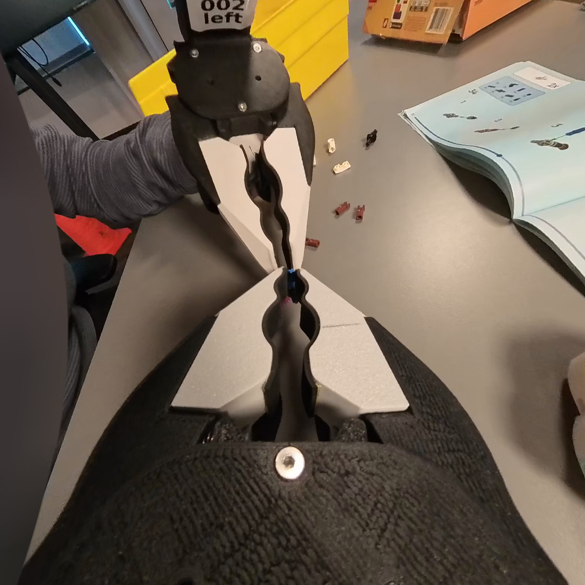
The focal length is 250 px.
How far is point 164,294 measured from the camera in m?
0.244

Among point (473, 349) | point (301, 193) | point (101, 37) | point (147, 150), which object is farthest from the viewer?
point (101, 37)

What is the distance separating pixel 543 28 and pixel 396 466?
1.568 ft

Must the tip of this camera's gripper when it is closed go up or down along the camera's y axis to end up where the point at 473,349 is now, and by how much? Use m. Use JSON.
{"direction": "down", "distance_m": 0.045}

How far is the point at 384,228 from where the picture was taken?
0.200 metres

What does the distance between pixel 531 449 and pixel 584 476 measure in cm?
1.7

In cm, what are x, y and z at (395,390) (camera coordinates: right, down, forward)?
(2.9, 2.7, 6.8)

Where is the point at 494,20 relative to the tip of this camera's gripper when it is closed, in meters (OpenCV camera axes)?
(0.254, -0.327, 0.154)

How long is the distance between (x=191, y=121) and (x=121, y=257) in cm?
186.2

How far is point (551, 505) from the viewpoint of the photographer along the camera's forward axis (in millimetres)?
98

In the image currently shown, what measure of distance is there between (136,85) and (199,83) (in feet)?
1.089

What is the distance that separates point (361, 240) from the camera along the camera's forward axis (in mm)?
200

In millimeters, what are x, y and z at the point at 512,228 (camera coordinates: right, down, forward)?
(148, -43, 165)

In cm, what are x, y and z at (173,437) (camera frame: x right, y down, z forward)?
(-2.8, 3.4, 5.8)

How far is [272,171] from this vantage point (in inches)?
6.37

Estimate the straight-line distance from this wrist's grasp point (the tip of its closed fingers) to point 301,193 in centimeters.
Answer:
5.5

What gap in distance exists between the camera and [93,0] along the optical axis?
3.204 ft

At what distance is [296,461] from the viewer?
0.052 meters

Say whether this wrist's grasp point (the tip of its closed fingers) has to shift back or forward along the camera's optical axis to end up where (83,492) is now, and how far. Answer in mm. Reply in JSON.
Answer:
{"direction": "back", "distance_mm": 104}

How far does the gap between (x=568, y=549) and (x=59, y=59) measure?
352.7 centimetres

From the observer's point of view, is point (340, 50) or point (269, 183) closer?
point (269, 183)

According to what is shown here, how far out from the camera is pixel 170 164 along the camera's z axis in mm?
252

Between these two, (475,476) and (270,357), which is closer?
(475,476)

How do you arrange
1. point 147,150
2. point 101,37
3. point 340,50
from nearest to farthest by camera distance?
point 147,150, point 340,50, point 101,37

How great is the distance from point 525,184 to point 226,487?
22.6 cm

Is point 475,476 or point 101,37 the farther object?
point 101,37

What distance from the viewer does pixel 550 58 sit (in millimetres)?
244
